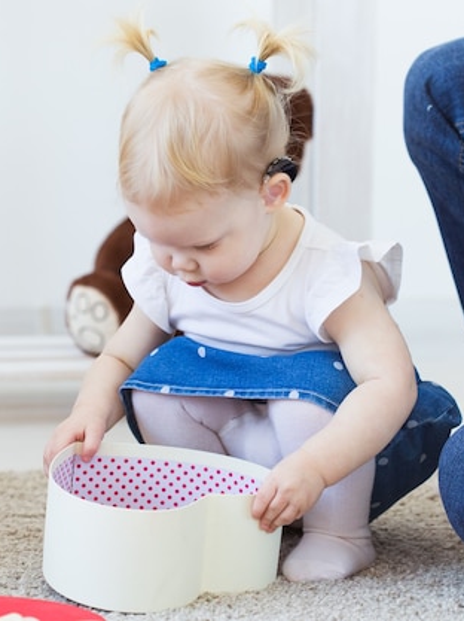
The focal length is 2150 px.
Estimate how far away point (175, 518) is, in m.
1.620
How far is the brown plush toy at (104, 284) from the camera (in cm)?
248.3
